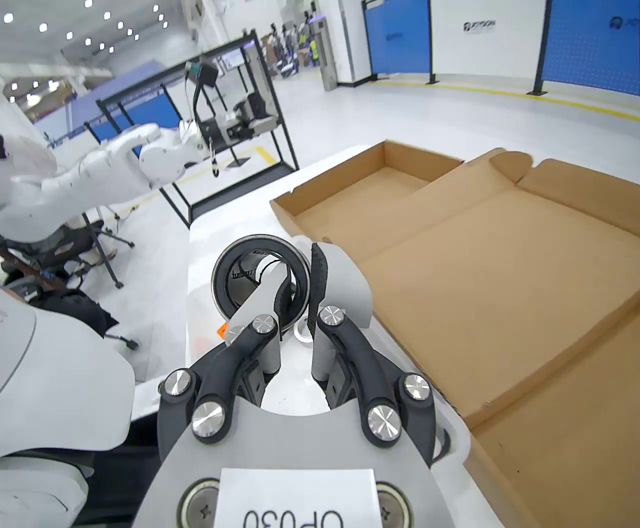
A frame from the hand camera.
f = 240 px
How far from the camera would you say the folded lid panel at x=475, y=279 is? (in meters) 0.274 m
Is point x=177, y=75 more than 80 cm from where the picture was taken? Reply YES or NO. YES
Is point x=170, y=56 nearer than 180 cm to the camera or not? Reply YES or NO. NO
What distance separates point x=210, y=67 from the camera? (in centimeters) 42.8 cm
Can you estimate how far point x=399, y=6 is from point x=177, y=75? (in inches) 131.7 in
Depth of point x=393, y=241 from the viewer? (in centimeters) 35.7 cm
